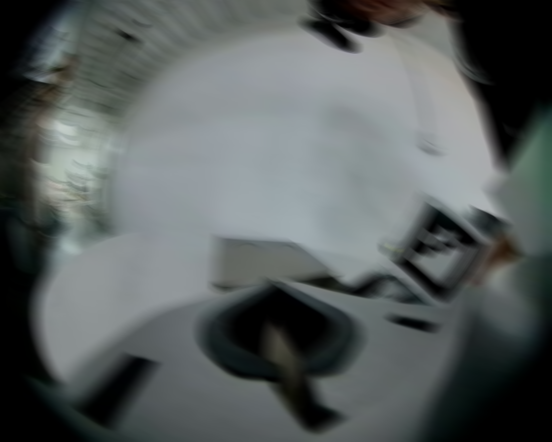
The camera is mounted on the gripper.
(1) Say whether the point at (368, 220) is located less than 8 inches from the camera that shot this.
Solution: No.
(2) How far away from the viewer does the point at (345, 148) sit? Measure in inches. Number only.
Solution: 17.8
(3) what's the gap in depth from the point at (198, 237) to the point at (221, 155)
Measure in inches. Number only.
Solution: 4.8
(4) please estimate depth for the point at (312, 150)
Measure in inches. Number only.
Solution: 19.1
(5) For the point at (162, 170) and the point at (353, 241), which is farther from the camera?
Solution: point at (162, 170)
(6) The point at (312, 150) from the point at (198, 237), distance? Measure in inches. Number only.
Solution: 22.7
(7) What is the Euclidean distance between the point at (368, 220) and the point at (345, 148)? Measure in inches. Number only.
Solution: 12.2
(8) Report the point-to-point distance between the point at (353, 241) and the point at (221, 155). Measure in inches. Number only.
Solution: 28.5
